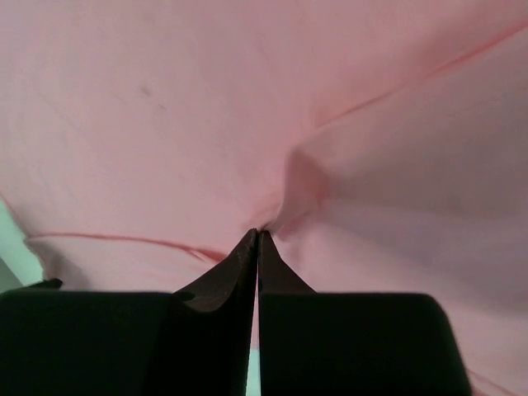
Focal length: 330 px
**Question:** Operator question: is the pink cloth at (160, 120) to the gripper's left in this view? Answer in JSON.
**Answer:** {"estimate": true}

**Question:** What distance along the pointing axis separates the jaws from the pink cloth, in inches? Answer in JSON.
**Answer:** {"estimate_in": 2.8}

